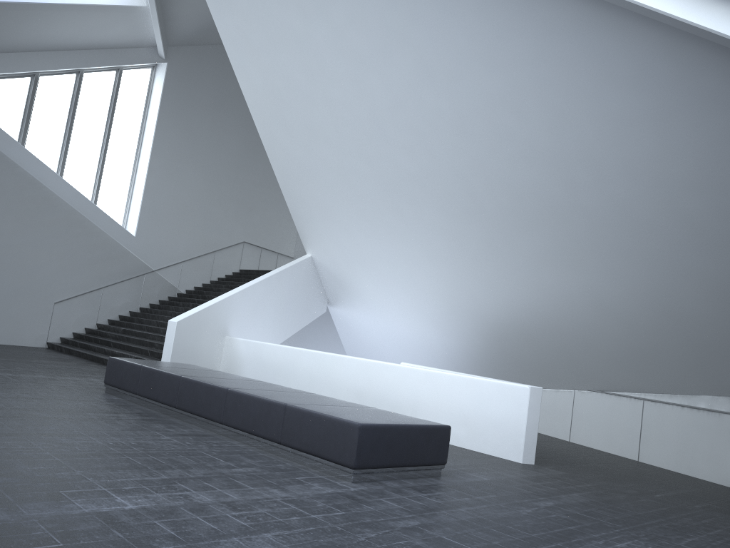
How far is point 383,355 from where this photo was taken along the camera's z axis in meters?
19.8

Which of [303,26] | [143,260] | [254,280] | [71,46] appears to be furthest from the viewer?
[143,260]

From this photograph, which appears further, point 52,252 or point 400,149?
point 52,252

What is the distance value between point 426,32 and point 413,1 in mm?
468

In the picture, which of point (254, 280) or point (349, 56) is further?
point (254, 280)

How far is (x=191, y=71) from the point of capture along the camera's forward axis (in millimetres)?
21756

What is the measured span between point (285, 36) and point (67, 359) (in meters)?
8.98

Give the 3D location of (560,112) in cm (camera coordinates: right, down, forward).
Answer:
(265, -219, 857)

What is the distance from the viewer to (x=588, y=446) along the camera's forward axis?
1241 cm

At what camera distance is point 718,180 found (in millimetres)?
7562

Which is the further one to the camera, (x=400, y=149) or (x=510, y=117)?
(x=400, y=149)

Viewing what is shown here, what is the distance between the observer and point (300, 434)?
665 cm

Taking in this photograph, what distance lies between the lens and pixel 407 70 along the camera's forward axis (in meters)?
10.2

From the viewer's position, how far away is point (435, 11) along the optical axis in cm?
898

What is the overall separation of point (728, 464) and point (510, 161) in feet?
18.8

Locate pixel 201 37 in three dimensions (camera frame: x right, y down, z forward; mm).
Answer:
(-5551, -8018, 21449)

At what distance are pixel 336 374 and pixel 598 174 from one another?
589 centimetres

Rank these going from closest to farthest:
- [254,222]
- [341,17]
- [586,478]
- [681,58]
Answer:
[681,58]
[586,478]
[341,17]
[254,222]

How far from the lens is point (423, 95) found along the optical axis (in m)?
10.3

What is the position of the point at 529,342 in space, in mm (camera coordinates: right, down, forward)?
(3395, 1421, 13061)

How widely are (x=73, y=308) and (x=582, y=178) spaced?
49.5 feet

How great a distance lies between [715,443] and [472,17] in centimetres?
750

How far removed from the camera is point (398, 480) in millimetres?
6508
